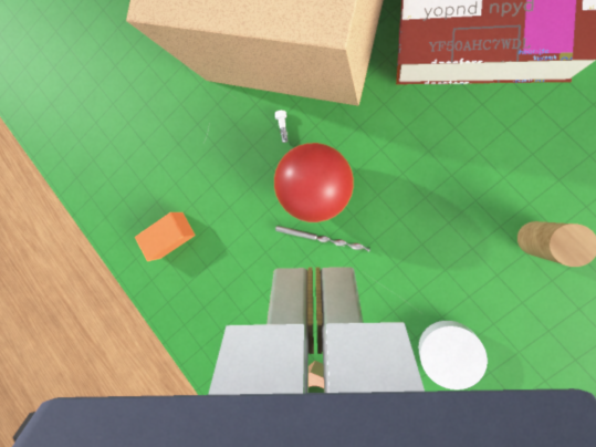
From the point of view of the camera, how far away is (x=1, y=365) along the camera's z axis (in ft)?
5.294

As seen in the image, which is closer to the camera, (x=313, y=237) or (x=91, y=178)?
(x=313, y=237)

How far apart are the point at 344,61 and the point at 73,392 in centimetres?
185.1

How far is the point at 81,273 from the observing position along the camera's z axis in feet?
4.886

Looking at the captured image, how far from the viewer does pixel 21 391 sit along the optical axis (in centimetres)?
158.9

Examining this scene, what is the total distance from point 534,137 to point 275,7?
7.68 inches

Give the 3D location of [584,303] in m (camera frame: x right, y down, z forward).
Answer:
(0.197, 0.055, 0.223)

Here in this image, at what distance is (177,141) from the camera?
0.974ft

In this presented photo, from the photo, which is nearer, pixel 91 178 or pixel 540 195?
pixel 540 195

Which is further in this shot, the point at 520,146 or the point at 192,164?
the point at 192,164

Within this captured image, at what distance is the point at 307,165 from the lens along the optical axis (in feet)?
0.694

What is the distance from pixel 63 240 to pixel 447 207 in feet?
5.574

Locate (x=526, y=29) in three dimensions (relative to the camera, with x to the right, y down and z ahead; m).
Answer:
(0.141, -0.120, 0.194)

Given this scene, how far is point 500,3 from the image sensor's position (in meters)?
0.197

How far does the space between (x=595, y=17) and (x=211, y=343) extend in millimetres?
354

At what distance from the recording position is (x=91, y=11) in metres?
0.315

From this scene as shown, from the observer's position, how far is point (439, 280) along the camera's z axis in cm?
24.6

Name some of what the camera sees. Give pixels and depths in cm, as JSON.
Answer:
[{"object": "ball", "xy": [313, 183], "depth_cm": 21.0}, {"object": "box", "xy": [265, 11], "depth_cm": 17.5}, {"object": "block", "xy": [165, 236], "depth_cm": 28.2}, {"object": "cap", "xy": [452, 355], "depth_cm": 23.3}, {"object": "cylinder", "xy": [558, 242], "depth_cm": 18.5}, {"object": "bolt", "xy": [282, 124], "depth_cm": 26.6}]
